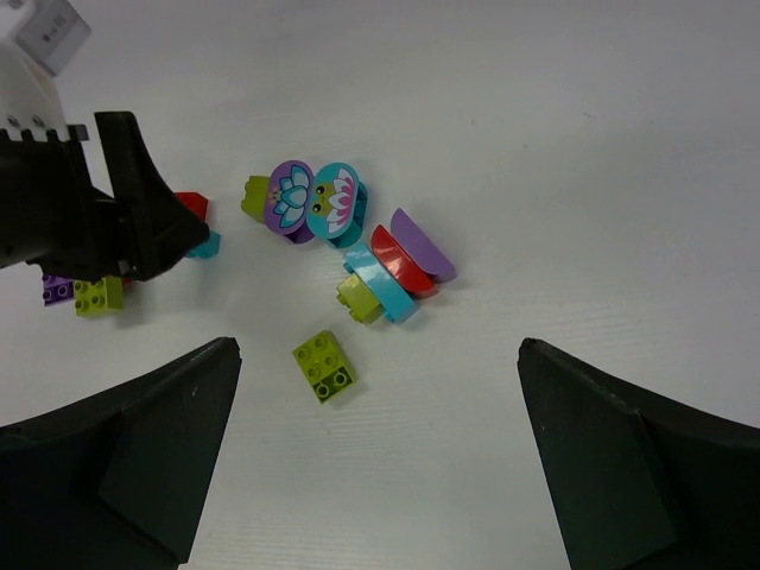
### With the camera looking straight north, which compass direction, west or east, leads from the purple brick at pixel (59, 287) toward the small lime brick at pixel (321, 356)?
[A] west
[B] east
B

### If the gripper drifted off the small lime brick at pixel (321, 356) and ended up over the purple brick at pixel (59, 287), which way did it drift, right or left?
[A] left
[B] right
A

